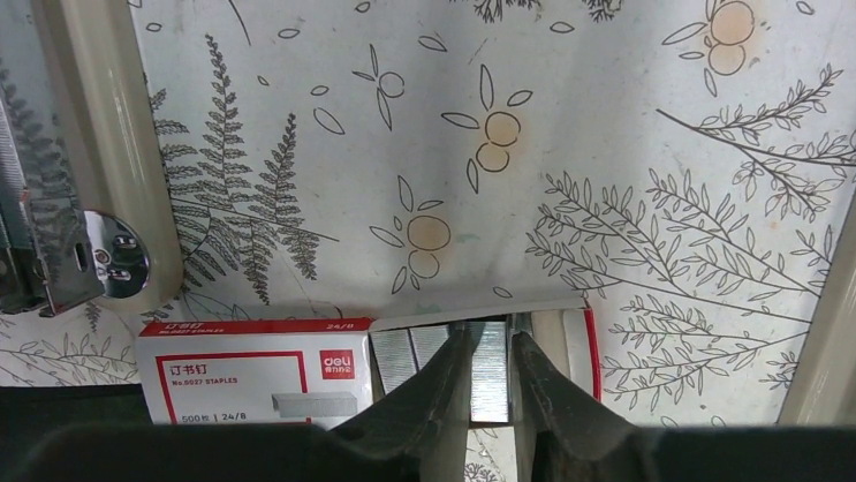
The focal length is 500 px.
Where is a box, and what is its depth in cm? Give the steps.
Position in the image: (228, 371)
Edge pixels: (141, 376), (370, 372)
Apparent span = sqrt((370 - 141)**2 + (376 - 372)**2) = 229 px
Real span ~ 6.8 cm
Depth = focal length * real span / apparent span = 500 * 6.8 / 229 = 14.8 cm
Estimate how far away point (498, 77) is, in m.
0.13
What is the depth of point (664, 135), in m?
0.13
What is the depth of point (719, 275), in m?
0.14
